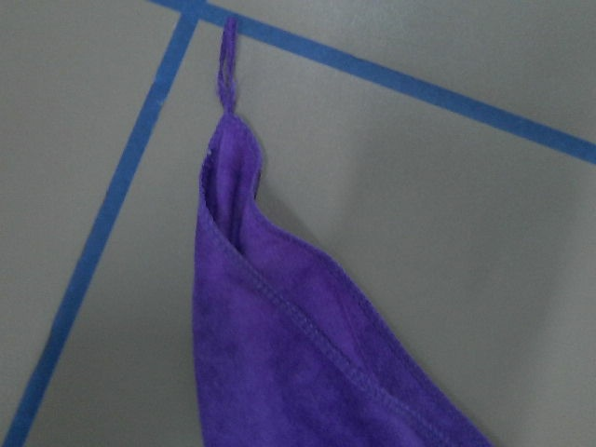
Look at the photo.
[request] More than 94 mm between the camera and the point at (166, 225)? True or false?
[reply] True.
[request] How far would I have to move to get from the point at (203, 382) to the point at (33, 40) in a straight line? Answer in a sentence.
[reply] I'd say 196 mm.
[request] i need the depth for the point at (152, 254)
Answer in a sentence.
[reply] Its depth is about 218 mm.
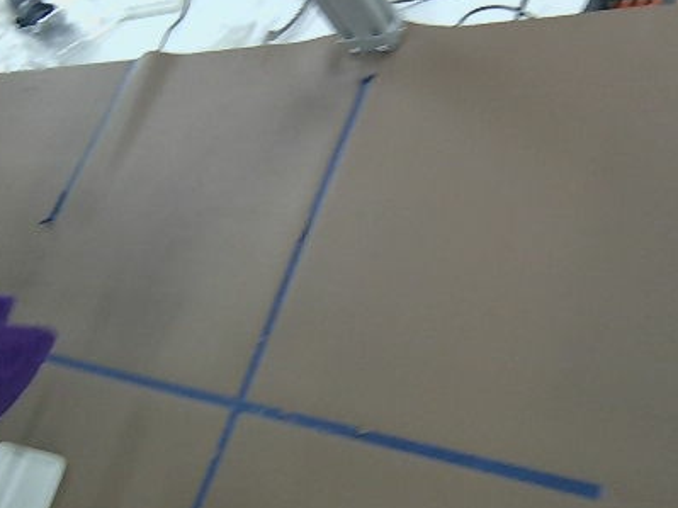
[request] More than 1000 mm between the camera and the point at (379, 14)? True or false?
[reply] False.
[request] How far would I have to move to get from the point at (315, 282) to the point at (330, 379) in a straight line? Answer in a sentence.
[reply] I'd say 99 mm.
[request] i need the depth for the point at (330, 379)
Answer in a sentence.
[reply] Its depth is about 644 mm.
